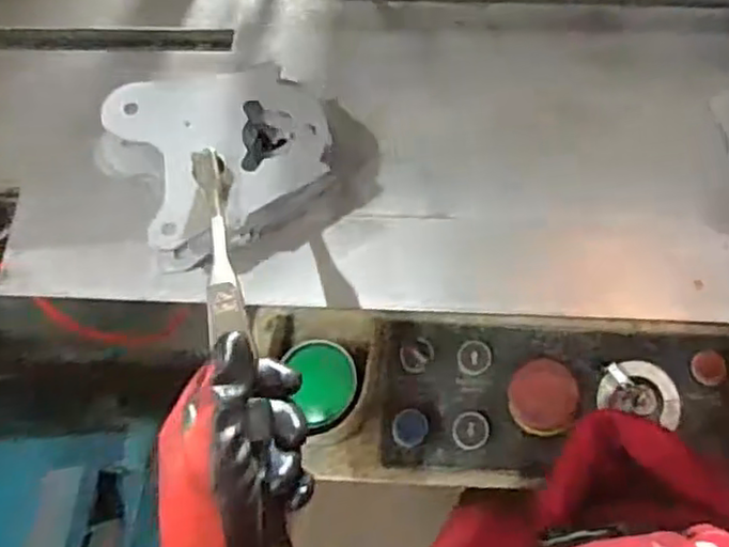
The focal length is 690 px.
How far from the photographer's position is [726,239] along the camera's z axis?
1.658 ft

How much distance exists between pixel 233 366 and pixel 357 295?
0.607 feet

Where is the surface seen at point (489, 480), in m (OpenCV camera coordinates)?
(0.107, 0.165, 0.583)

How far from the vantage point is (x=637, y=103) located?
0.530m

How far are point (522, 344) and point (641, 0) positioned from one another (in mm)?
302

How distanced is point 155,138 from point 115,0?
8.21 inches

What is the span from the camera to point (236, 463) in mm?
379

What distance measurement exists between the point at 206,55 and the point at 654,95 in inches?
15.20

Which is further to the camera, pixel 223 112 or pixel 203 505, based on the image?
pixel 223 112

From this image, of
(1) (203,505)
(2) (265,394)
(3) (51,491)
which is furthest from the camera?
(3) (51,491)

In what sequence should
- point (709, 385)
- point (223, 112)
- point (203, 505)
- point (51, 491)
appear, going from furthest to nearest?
point (51, 491) → point (709, 385) → point (223, 112) → point (203, 505)

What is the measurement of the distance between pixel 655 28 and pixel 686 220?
165mm

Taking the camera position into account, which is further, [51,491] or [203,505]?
[51,491]

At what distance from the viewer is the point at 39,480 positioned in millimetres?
896

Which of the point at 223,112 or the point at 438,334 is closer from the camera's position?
the point at 223,112

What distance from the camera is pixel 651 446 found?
457 mm

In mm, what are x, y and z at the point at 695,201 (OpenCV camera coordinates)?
(270, -58, 518)

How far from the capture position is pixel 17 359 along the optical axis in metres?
1.713

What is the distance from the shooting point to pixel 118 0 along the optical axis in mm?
624

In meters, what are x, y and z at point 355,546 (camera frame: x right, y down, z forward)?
(0.000, 0.220, 0.618)

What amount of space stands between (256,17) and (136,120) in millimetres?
167

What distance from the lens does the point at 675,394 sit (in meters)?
0.561

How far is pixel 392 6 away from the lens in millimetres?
577
